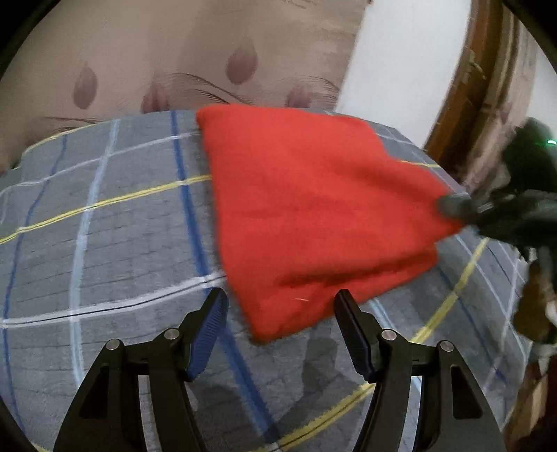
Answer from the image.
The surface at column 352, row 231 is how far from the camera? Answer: 5.5 inches or so.
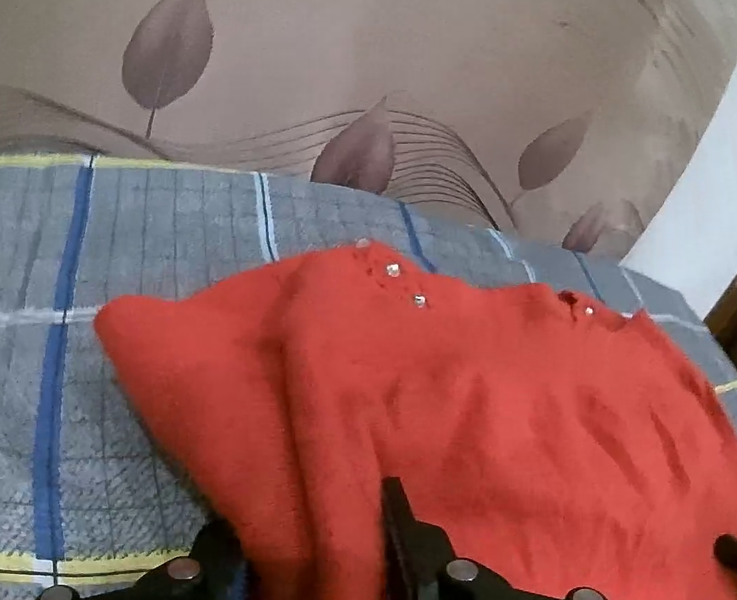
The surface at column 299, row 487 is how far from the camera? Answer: 3.9 inches or so.
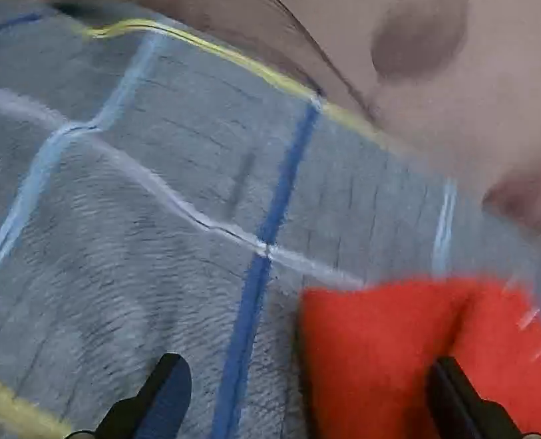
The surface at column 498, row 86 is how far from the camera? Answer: 9.1 inches or so.
